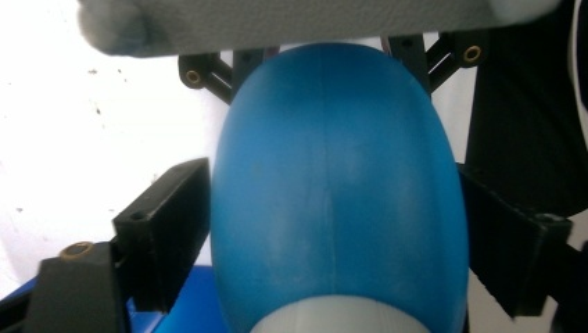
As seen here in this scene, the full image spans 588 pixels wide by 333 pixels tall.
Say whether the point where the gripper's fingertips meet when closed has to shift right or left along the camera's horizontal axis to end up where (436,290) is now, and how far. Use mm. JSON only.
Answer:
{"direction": "right", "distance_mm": 19}

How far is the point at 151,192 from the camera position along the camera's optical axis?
0.260ft

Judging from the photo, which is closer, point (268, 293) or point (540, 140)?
point (268, 293)

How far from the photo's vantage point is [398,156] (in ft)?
0.206

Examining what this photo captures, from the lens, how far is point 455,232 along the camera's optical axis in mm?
63

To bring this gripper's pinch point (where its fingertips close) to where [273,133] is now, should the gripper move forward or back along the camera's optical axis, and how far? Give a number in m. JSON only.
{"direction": "back", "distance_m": 0.048}

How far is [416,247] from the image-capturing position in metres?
0.060

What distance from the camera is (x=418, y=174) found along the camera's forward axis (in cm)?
6.3

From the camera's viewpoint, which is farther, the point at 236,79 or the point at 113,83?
the point at 113,83

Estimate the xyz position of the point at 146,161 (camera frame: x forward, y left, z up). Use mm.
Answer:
(262, 129, 5)

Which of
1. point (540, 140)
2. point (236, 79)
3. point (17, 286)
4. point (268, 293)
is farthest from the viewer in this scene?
point (17, 286)

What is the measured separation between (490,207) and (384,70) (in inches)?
1.75

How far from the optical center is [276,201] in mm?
62

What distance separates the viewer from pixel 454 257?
0.062m

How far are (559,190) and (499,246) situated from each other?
329 millimetres

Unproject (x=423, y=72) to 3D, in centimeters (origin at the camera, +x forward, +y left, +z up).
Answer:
(8.4, -3.6, 2.6)

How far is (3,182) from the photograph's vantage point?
289 mm

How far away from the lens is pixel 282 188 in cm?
6.2

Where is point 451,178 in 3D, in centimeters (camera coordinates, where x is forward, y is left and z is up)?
(6.7, -3.5, -0.3)

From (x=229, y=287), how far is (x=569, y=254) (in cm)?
7.5

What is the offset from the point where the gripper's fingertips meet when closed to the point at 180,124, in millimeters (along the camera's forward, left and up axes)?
(132, 102, 42)

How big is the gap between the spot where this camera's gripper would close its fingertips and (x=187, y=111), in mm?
167

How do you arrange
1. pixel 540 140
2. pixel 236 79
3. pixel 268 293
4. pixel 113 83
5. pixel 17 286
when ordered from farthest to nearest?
pixel 17 286 → pixel 540 140 → pixel 113 83 → pixel 236 79 → pixel 268 293

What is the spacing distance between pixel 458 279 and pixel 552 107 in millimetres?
315

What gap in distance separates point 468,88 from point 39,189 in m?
0.383

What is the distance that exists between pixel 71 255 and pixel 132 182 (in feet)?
0.755

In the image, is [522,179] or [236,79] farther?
[522,179]
